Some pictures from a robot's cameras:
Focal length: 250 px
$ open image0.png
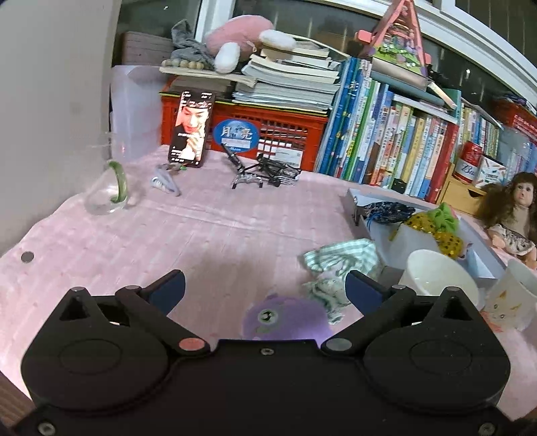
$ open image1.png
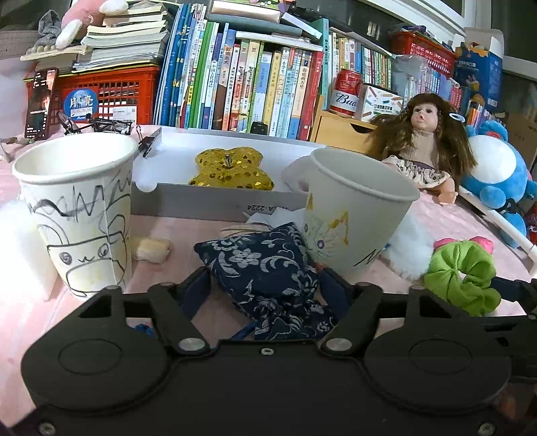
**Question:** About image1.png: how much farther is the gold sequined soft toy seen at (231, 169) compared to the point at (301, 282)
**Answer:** Around 0.123 m, I think.

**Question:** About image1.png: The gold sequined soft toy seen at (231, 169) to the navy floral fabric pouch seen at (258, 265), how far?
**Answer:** roughly 0.145 m

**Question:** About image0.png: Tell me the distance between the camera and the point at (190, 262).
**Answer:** Depth: 0.257 m.

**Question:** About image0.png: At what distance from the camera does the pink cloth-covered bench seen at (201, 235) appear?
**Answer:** Estimated at 0.304 m.

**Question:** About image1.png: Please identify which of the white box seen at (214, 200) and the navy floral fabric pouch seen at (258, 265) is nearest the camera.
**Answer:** The navy floral fabric pouch, I think.

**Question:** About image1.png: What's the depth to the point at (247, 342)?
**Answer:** About 0.062 m from the camera.

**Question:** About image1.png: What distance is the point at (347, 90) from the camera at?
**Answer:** Estimated at 0.513 m.

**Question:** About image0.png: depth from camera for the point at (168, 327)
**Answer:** Around 0.066 m.

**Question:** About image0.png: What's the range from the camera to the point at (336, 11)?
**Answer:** Estimated at 0.589 m.

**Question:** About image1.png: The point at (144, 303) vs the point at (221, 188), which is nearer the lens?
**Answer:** Looks like the point at (144, 303).

